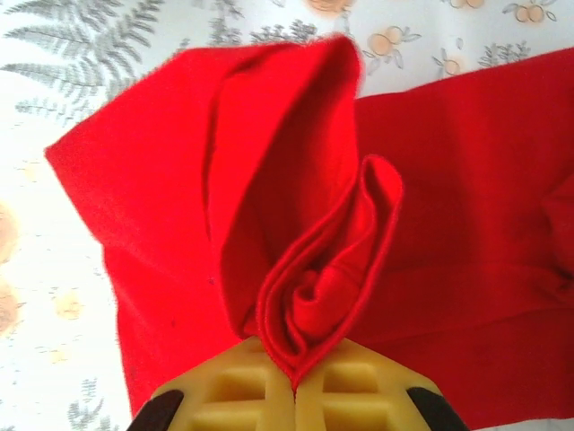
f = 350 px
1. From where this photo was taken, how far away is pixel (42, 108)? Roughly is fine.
7 in
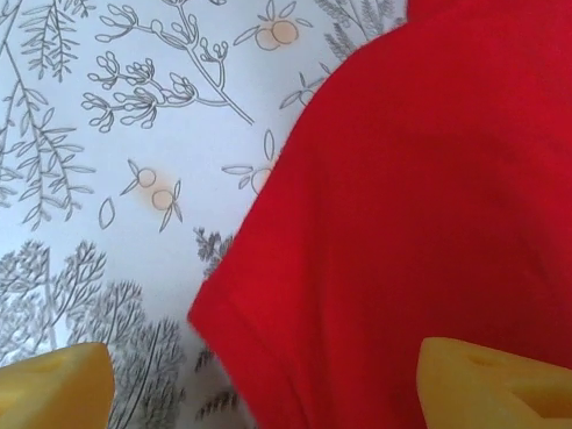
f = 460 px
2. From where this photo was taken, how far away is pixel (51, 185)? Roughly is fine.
5 in
